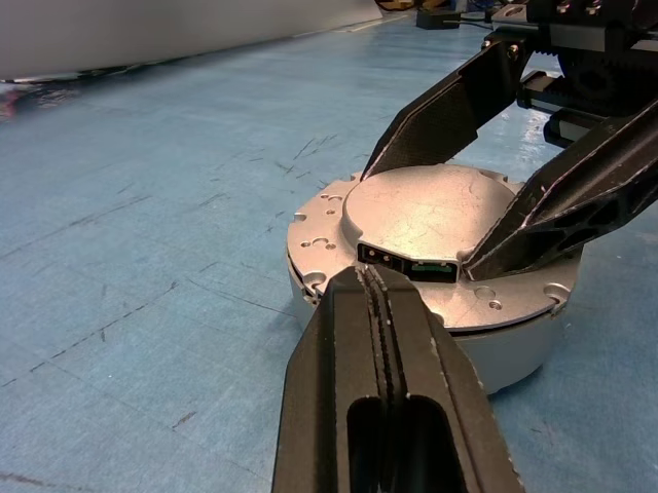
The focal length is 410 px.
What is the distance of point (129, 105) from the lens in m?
0.38

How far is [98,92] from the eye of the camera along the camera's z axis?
1.386ft

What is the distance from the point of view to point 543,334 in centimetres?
10.3

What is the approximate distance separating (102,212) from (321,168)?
123 millimetres

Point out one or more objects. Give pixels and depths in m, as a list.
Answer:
- motor housing [514, 355]: 0.103 m

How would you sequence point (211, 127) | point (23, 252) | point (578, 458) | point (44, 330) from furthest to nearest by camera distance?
point (211, 127)
point (23, 252)
point (44, 330)
point (578, 458)

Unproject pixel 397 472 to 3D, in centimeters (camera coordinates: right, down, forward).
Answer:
(1.1, 3.5, 6.4)

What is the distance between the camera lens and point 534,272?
106 millimetres

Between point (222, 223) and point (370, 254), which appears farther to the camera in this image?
point (222, 223)

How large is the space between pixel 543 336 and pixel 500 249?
2.6cm

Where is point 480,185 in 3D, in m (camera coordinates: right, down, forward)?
(0.049, -0.021, 0.132)

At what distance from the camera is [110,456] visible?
0.10 m

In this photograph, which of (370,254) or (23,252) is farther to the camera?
(23,252)

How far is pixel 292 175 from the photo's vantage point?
24.1 centimetres

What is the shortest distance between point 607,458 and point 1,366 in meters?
0.18

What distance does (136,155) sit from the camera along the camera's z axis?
0.891 ft

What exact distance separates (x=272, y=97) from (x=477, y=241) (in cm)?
32.4

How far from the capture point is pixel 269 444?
10.5 centimetres
